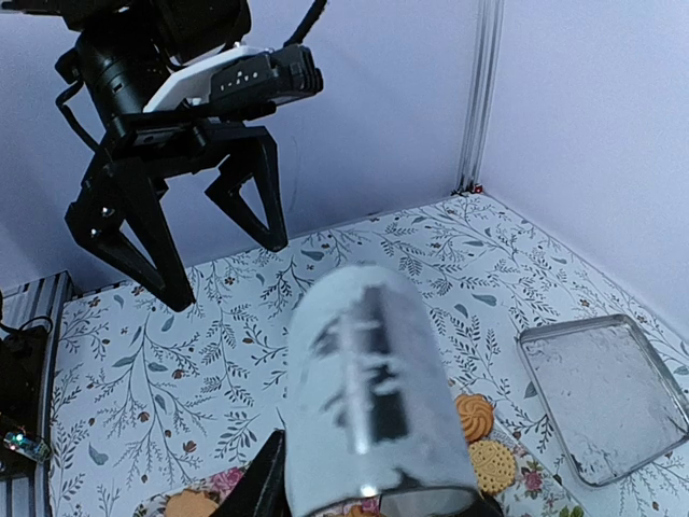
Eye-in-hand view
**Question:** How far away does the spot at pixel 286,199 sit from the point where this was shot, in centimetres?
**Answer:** 55.8 centimeters

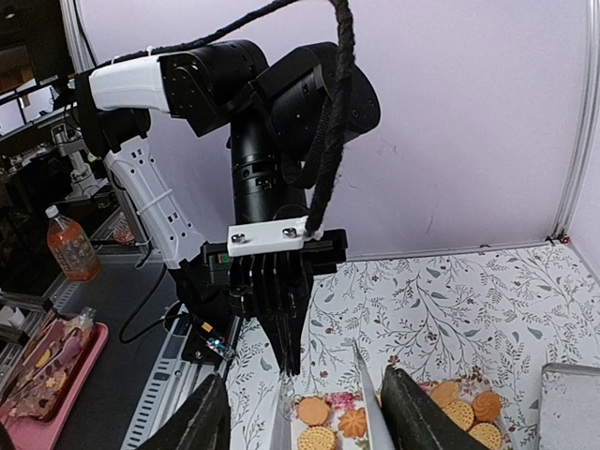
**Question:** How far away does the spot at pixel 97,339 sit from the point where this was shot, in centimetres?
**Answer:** 49.9 centimeters

